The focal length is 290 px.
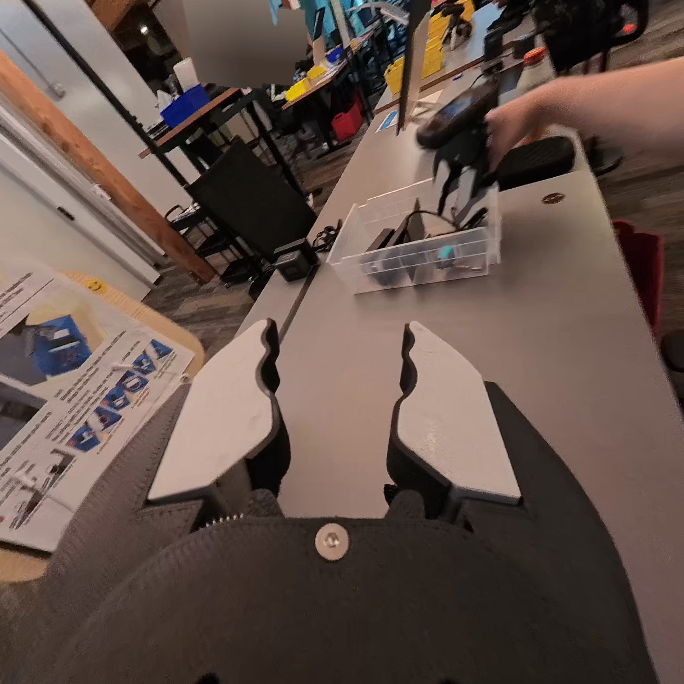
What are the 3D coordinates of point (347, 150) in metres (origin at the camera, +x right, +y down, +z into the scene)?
(0.077, -2.519, 3.782)

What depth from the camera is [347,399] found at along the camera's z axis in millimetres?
461

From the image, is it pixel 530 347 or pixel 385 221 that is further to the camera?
pixel 385 221

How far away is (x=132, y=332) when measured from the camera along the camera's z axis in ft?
1.409

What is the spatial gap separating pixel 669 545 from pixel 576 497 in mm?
306

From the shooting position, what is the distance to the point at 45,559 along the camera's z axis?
32.2cm

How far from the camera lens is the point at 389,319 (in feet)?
1.751

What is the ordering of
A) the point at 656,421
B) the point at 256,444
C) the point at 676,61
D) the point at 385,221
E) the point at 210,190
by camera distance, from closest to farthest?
the point at 256,444, the point at 656,421, the point at 676,61, the point at 385,221, the point at 210,190

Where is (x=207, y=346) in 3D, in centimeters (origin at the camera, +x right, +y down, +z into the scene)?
(-105.7, 3.5, 225.6)

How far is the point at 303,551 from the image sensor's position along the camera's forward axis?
0.160ft

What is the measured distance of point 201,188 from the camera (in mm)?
903

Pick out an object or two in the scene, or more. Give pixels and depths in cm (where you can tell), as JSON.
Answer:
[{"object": "black chair", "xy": [252, 200], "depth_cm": 105.0}, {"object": "clear plastic bin", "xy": [418, 255]}, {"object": "grey table", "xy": [518, 370], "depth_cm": 37.2}, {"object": "monitor", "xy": [414, 55], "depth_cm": 83.2}, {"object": "small black box", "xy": [296, 259], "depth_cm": 72.9}, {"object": "red bin", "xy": [640, 266], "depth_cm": 90.4}]

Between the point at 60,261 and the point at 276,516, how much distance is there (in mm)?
4400

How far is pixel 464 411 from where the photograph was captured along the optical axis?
0.080 metres

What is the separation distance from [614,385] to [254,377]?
0.398m

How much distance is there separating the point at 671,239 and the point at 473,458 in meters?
1.698

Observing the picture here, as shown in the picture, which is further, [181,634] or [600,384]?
[600,384]

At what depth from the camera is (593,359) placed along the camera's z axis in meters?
0.340
